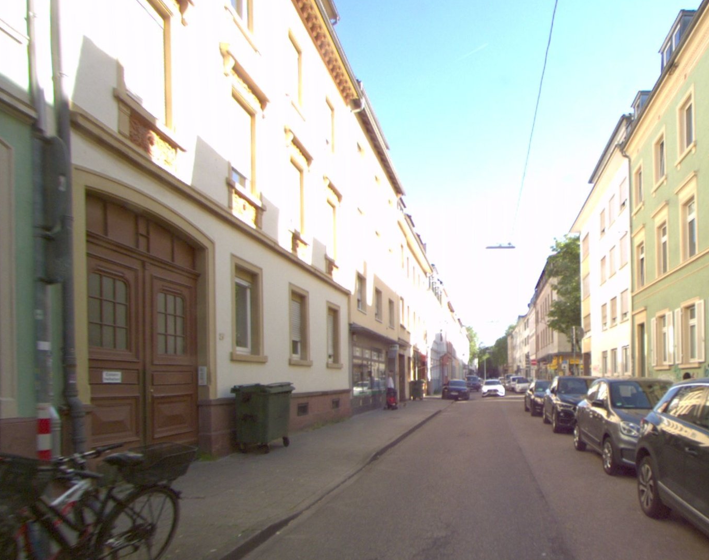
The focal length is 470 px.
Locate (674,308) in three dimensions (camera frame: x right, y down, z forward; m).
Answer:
(10.86, 0.71, 14.30)

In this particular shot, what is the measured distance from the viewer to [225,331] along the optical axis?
33.2 ft

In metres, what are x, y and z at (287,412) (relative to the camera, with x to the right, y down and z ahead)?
(-1.34, 2.75, 10.21)

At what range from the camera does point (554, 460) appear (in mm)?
8160

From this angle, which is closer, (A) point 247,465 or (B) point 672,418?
(B) point 672,418

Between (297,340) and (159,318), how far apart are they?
5.48m

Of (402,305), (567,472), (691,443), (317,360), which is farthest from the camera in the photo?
(402,305)

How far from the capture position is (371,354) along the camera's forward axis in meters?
21.0

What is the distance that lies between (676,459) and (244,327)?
31.3ft

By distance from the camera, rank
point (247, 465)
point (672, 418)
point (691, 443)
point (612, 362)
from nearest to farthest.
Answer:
point (691, 443), point (672, 418), point (247, 465), point (612, 362)

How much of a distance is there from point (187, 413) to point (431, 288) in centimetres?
3278

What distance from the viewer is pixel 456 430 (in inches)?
553

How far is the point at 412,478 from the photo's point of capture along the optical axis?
7.51 m

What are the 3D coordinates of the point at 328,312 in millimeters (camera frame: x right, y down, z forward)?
(-718, 1078, 16022)

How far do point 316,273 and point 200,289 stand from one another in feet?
17.9

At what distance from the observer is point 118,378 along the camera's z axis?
7.67 metres

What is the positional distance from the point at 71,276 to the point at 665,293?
16569mm

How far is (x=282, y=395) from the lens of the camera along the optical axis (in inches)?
390

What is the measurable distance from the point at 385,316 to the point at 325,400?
933 centimetres

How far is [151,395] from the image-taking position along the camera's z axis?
8294 millimetres

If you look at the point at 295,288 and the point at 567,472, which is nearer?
the point at 567,472

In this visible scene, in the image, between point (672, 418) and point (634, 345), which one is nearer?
point (672, 418)

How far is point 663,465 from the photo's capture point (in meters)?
3.65
